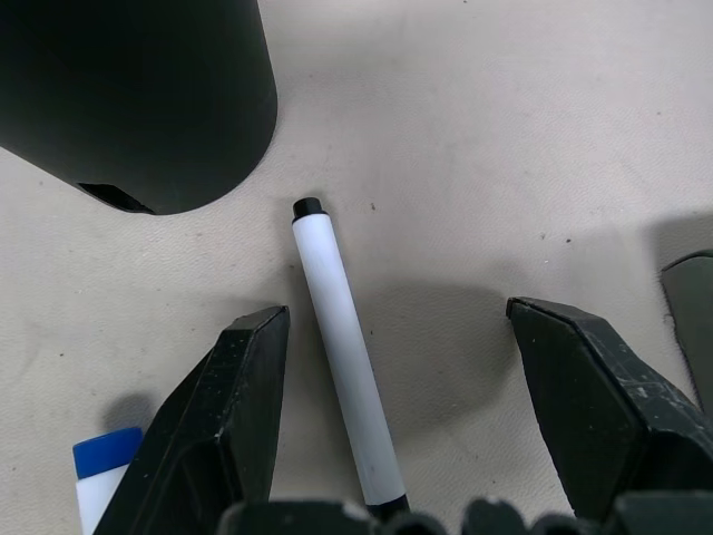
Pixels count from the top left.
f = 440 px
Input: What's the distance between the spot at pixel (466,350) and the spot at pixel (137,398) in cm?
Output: about 8.0 cm
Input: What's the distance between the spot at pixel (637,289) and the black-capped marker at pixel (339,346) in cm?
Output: about 7.8 cm
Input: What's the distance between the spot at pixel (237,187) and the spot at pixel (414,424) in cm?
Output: about 7.6 cm
